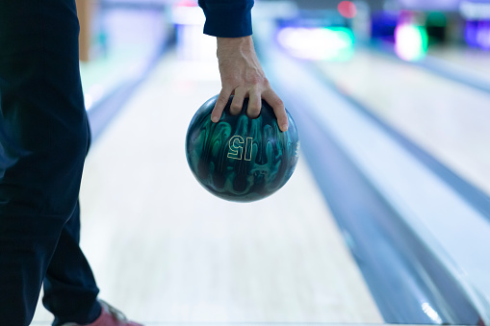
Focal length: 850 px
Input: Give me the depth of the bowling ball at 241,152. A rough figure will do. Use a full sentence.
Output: Seen from the camera, the bowling ball at 241,152 lies at a depth of 162cm.
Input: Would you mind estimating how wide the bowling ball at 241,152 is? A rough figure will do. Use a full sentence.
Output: From the image, the width of the bowling ball at 241,152 is estimated at 22cm.
